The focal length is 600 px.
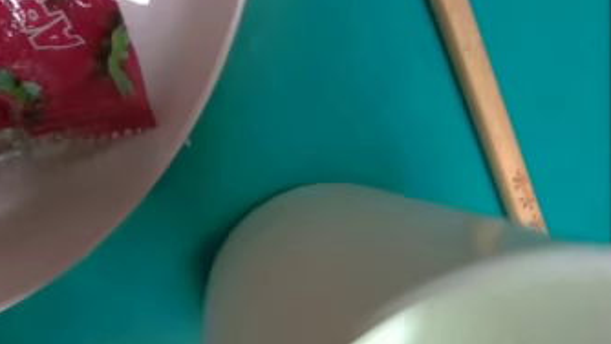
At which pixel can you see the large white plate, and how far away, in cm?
(11, 253), 12.0 cm

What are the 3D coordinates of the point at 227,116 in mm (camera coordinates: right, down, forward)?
(-19, -13, 143)

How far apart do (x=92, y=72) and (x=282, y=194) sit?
55 millimetres

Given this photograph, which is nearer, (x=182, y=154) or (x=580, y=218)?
(x=182, y=154)

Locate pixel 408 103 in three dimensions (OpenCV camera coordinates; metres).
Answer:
(0.025, -0.016, 0.154)

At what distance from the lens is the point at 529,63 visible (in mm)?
161

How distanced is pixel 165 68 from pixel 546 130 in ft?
0.329

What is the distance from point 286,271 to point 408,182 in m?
0.054

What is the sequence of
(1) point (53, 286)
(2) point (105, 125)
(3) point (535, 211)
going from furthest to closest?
1. (3) point (535, 211)
2. (1) point (53, 286)
3. (2) point (105, 125)

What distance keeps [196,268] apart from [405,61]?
7.2 cm

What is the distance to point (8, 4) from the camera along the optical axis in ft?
0.358

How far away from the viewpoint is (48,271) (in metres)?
0.114

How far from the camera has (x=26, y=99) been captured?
107mm

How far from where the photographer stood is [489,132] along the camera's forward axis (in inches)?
6.11

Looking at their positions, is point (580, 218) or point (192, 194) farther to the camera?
point (580, 218)

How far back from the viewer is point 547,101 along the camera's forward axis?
0.164 meters

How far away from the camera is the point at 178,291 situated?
14.5 cm

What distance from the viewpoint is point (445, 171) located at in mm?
159
